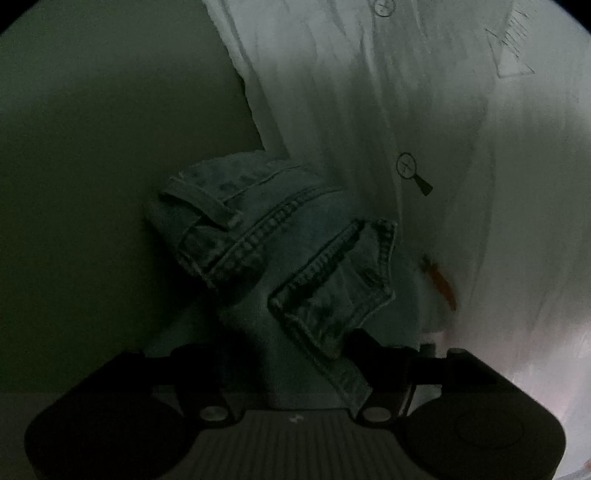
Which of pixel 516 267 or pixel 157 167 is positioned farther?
pixel 516 267

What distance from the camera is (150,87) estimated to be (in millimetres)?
146

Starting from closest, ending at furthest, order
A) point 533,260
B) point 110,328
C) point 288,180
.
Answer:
point 110,328 < point 288,180 < point 533,260

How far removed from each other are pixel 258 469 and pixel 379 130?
276 millimetres

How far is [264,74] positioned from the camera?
254 millimetres

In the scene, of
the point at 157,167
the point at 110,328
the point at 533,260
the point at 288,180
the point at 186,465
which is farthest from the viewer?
the point at 533,260

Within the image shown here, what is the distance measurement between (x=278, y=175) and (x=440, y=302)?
0.235m

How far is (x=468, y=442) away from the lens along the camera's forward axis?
4.4cm

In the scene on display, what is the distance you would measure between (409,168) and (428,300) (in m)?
0.151

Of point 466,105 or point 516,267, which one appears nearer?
point 466,105

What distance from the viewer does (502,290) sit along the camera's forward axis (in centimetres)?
25.6

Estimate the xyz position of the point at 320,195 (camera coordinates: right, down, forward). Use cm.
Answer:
(1.5, -5.0, 18.6)

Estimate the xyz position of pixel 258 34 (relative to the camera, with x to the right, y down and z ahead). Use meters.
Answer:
(-0.047, -0.267, 0.231)

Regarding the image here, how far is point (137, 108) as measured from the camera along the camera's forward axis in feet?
0.447

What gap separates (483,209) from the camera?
0.759 ft

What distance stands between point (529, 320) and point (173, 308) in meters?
0.382

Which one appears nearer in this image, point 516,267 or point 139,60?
point 139,60

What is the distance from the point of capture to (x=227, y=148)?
0.721ft

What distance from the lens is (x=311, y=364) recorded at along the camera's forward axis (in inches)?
4.85

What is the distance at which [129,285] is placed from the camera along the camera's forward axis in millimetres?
128

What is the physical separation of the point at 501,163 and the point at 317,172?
196mm

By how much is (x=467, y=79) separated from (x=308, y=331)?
268 mm

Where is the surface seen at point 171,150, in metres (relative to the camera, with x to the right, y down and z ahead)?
(-0.088, -0.081, 0.164)
